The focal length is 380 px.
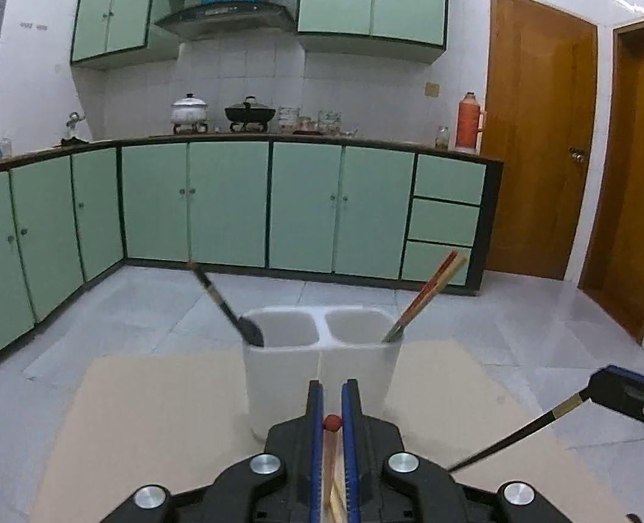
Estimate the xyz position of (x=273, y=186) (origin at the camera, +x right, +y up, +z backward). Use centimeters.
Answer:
(-25.2, 39.6, -191.6)

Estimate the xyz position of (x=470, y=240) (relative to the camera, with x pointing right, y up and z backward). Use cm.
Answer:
(79.8, 12.1, -189.8)

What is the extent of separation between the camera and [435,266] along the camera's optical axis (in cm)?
197.1

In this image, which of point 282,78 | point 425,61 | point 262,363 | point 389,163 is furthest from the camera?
point 282,78

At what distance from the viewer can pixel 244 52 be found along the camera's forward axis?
216.4 cm

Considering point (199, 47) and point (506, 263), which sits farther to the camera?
point (506, 263)

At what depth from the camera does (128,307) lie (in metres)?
1.635

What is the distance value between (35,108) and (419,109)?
2411mm

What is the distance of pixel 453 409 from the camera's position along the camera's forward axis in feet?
1.365

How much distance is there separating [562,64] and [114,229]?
3126 millimetres

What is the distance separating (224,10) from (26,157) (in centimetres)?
127.4

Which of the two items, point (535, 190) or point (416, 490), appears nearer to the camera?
point (416, 490)

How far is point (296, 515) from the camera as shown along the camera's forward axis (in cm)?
6.2

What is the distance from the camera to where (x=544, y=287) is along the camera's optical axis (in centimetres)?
226.1

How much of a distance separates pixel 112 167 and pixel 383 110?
1.682 metres

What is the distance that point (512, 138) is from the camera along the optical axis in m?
2.177

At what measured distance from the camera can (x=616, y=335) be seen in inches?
64.76
